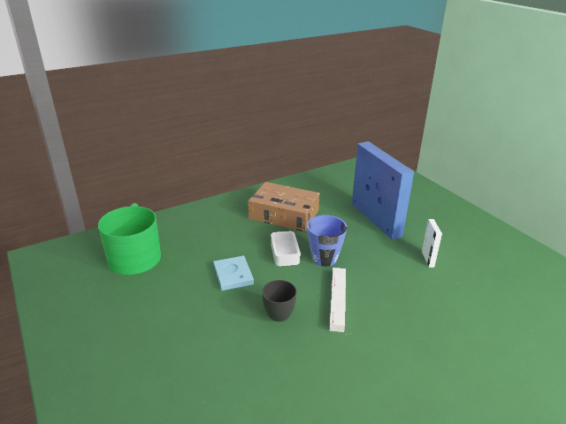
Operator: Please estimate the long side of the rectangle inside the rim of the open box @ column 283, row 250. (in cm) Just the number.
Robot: 6.2
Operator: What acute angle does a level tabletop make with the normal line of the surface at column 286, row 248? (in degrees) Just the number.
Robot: 90
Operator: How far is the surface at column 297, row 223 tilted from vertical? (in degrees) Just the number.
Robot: 0
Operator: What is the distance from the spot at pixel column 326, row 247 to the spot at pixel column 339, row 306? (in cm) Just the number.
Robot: 10.5
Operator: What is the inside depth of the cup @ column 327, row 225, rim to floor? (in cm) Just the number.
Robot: 6.1
